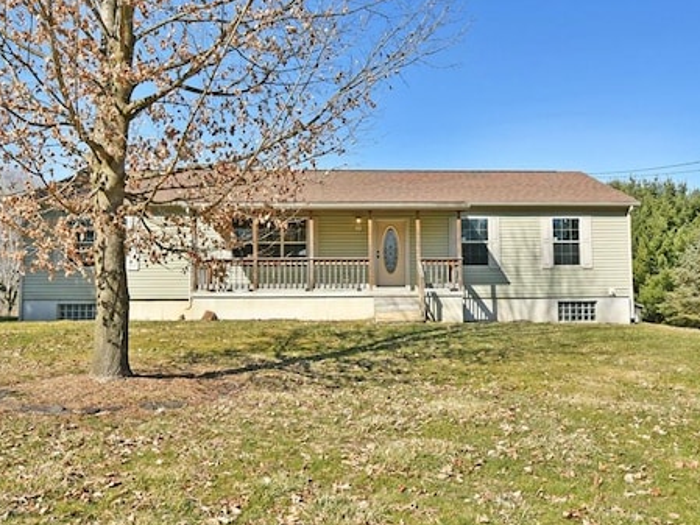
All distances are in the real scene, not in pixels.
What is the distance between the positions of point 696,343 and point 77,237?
11736 mm

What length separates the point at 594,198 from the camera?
18116mm

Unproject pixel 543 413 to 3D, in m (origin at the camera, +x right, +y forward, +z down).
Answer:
(2.19, 6.77, 1.71)

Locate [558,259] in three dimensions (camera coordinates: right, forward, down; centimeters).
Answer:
(634, 1812, -9)

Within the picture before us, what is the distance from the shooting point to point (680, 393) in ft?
26.3

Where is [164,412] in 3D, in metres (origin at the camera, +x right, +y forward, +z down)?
(-1.95, 6.54, 1.58)

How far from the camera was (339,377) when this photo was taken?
873cm

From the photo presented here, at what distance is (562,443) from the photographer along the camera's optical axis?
567 cm

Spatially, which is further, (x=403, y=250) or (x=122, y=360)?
(x=403, y=250)

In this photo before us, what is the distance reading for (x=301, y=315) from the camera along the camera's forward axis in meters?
16.3

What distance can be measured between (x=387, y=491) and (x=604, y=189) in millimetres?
16932

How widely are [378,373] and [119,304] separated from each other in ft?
12.4

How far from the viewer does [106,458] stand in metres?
5.13

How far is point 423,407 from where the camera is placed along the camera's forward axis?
7.02 metres

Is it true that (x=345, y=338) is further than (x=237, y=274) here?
No

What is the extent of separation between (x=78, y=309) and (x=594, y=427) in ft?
52.0

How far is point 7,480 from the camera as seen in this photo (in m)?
4.67

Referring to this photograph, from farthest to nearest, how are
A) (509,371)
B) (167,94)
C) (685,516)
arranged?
(509,371) → (167,94) → (685,516)

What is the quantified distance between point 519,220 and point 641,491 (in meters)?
14.3

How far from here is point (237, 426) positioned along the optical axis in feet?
20.1

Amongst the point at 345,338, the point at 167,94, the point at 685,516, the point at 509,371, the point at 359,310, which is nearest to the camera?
the point at 685,516

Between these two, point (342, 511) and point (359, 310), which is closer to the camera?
point (342, 511)

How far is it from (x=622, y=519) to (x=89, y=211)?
6.13 m
